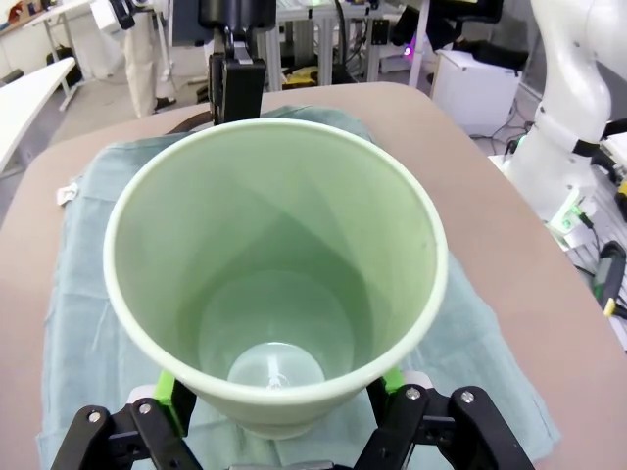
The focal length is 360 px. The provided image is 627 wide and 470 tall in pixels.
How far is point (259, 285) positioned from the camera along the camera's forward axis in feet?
0.555

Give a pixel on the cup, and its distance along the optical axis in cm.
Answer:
(273, 294), 17.4 cm

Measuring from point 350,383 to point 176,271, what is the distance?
82 millimetres

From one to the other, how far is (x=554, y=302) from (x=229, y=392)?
0.305m

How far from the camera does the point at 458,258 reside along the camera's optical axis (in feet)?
0.958

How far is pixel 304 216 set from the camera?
0.465 ft

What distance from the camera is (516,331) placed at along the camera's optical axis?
0.244m

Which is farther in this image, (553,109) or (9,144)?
(9,144)

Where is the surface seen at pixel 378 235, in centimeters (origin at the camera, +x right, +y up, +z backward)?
(2.6, 0.3, -12.4)

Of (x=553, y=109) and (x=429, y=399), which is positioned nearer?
(x=429, y=399)

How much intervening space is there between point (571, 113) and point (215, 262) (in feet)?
1.612

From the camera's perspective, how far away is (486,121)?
183.4cm

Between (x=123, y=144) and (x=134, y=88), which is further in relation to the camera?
(x=134, y=88)

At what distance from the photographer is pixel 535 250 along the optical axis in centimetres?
29.7

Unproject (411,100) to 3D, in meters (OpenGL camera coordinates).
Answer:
(0.157, 0.211, -0.480)

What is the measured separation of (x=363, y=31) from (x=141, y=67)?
4.251ft

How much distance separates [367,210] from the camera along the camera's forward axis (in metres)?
0.124

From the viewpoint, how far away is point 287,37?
184.8cm
